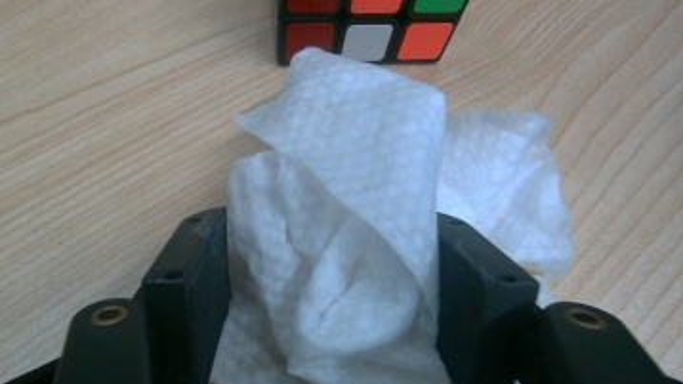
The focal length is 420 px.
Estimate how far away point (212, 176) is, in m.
0.121
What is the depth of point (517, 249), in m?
0.096
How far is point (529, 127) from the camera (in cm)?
10.5
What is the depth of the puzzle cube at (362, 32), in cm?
13.1
